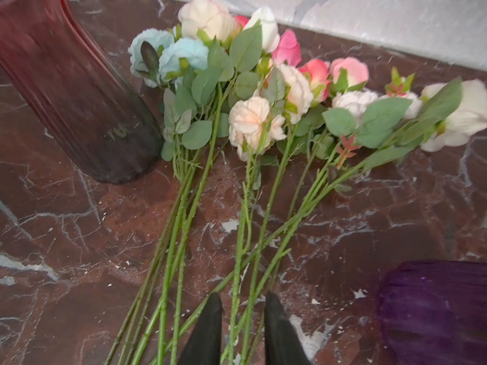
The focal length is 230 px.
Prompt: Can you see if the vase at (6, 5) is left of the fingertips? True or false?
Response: true

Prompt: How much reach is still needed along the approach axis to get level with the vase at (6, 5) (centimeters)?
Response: about 8.2 centimeters

